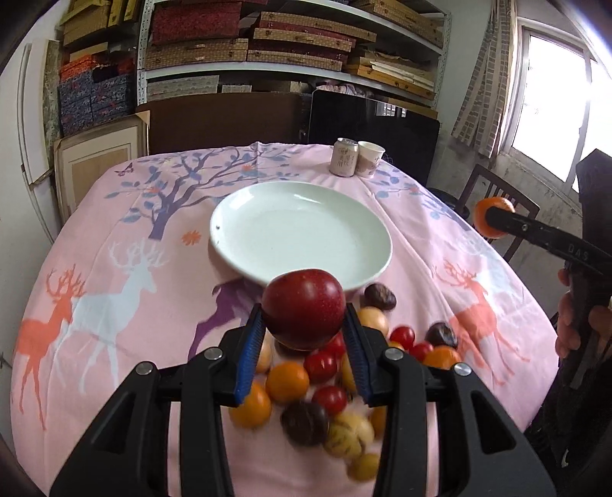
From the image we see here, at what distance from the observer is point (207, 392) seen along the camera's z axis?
5.5cm

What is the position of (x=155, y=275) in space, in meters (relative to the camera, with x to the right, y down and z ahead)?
(-0.188, 0.030, 0.256)

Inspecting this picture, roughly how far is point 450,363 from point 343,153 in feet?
1.655

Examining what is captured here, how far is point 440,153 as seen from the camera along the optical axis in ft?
4.741

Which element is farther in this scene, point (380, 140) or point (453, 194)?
point (453, 194)

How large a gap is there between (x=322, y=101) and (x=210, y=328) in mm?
1226

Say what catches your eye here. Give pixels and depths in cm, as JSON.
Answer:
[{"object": "pink tablecloth", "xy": [115, 237], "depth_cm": 28.7}, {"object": "red apple", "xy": [302, 308], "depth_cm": 9.9}, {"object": "white plate", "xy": [245, 214], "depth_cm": 36.3}]

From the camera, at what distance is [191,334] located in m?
0.213

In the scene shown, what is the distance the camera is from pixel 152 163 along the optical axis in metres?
0.505

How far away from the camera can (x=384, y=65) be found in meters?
1.029

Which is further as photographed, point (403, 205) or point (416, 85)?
point (416, 85)

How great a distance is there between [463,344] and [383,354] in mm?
252

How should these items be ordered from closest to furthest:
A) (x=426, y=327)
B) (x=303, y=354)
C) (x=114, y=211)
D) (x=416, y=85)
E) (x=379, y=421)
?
(x=379, y=421)
(x=303, y=354)
(x=426, y=327)
(x=114, y=211)
(x=416, y=85)

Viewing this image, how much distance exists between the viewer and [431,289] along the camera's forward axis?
0.983 ft

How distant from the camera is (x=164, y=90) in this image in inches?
33.68

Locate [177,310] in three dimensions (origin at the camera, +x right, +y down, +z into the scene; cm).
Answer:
(-13.9, 6.5, 22.9)

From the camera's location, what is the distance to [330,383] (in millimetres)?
189

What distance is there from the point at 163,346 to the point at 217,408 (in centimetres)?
18.9
